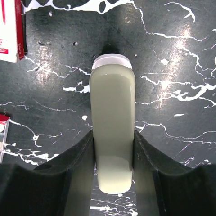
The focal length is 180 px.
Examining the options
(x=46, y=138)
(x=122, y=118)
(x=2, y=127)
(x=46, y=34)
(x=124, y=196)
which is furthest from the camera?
(x=124, y=196)

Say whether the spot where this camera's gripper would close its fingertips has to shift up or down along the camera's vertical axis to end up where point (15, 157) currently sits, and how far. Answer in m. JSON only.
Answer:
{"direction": "down", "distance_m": 0.034}

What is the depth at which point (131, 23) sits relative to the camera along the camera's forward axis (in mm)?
133

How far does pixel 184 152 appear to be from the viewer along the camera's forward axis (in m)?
0.205

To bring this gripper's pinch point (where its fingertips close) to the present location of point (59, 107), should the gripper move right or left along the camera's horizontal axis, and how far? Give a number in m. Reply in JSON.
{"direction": "left", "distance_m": 0.050}

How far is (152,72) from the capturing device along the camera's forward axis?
15.3cm

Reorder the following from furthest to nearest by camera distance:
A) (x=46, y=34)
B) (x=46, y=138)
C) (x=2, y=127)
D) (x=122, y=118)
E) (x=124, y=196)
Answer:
1. (x=124, y=196)
2. (x=46, y=138)
3. (x=2, y=127)
4. (x=46, y=34)
5. (x=122, y=118)

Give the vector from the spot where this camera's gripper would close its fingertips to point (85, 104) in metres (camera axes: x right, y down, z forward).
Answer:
(-0.027, -0.025, 0.019)

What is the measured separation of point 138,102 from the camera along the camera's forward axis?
0.168 meters

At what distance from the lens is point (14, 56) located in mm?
132

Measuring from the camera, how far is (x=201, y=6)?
12.8 centimetres

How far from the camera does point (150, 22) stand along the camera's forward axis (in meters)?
0.133

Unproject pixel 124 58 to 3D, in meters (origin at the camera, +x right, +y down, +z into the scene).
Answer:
(0.012, -0.035, 0.125)

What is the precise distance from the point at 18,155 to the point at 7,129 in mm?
37

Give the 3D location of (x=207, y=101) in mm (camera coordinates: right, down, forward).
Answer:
(98, -7, 169)

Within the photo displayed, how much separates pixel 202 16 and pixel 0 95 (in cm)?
18.0

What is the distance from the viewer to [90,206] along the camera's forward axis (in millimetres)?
255

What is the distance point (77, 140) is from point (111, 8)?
0.421 feet

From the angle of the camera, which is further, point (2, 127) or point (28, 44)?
point (2, 127)

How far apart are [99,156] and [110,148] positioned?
0.011 metres

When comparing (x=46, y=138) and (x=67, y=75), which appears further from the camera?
(x=46, y=138)

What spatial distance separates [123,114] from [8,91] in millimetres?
109

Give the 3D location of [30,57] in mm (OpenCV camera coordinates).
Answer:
(-62, -40, 145)

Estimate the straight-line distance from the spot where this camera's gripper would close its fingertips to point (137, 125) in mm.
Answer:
42

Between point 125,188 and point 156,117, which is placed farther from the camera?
point 156,117

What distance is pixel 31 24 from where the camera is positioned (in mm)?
132

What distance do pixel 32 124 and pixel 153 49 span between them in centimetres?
13.4
